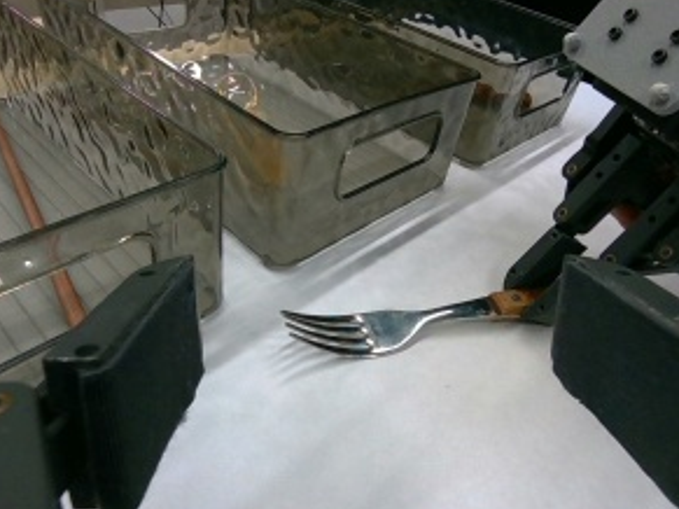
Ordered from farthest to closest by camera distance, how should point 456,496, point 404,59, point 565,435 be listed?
point 404,59 > point 565,435 > point 456,496

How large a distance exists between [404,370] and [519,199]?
17.7cm

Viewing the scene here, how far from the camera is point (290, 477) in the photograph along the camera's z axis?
0.579ft

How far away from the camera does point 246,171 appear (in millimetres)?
234

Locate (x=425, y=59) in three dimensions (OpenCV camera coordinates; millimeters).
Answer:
(54, -121, 313)

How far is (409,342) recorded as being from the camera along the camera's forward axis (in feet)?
0.762

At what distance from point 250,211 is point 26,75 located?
0.587ft

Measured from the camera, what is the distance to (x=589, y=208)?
239 mm

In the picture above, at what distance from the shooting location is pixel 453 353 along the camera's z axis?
0.230 metres

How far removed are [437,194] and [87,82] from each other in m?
0.212

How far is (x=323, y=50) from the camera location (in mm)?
374

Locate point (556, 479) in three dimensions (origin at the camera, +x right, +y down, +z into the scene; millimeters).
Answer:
(81, 84, 189)

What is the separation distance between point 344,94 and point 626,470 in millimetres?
292

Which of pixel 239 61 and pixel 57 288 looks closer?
pixel 57 288

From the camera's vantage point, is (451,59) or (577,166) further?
(451,59)

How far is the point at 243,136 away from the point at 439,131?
123 mm

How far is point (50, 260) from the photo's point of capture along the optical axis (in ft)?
0.490

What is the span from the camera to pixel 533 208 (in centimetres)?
33.5

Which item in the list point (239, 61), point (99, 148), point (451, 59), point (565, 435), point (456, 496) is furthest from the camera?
point (239, 61)

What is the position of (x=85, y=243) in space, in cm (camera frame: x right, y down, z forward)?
(-7.8, -0.3, 15.5)

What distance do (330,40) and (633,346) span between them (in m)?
0.337

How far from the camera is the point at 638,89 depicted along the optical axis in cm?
16.7
